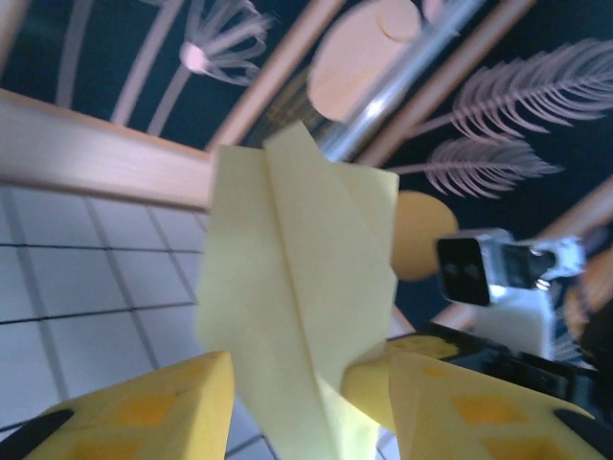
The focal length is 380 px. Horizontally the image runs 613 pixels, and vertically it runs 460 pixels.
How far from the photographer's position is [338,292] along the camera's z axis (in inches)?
7.46

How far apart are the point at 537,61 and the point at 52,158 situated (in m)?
0.79

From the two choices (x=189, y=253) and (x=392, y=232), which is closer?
(x=392, y=232)

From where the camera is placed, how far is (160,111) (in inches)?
21.68

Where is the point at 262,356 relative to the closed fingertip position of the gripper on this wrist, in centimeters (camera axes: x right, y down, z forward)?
(-2.3, 2.9, 9.8)

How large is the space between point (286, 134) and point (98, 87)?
0.41 meters

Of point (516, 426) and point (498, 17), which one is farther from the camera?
point (498, 17)

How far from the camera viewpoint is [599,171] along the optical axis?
59.3cm

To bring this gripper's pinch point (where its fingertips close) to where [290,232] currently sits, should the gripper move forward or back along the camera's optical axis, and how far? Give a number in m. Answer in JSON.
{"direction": "forward", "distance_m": 0.094}

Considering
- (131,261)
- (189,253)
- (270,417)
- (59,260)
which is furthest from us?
(189,253)

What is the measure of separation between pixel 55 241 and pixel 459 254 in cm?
46.4

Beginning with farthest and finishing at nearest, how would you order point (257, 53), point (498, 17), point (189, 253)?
1. point (498, 17)
2. point (189, 253)
3. point (257, 53)

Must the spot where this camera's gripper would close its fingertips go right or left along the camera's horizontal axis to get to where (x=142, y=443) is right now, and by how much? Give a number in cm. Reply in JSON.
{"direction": "left", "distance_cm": 2.6}

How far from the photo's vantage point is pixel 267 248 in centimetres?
19.2

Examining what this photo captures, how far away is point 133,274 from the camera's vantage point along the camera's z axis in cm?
50.8

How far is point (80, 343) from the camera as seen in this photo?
1.286 ft

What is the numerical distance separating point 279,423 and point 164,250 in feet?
1.47

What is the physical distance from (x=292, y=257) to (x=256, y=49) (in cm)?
48.1

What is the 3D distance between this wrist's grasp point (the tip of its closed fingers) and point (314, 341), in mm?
96

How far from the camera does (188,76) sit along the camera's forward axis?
53.5cm

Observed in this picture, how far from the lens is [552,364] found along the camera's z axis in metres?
0.19

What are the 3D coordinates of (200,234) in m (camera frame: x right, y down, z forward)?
(-0.188, 0.004, 0.683)

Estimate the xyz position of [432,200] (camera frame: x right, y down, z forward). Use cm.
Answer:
(25.1, -6.2, 74.4)

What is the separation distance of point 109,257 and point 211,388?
0.49 metres

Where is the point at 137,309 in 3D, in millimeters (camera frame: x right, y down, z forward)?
(-210, 96, 472)

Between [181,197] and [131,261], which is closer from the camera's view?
[131,261]

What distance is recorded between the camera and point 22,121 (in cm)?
45.1
